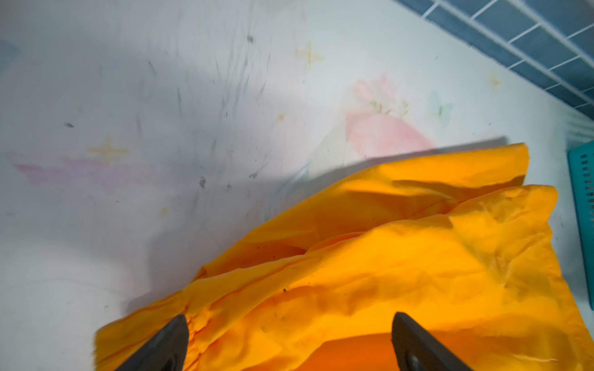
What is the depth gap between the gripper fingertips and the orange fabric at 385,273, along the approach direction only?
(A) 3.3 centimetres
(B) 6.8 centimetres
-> B
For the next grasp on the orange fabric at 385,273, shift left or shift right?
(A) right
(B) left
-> A
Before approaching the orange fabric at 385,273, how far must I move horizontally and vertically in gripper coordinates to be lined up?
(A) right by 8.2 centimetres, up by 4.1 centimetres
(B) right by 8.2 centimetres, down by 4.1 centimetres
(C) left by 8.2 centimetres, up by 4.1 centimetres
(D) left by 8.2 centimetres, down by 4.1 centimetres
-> B
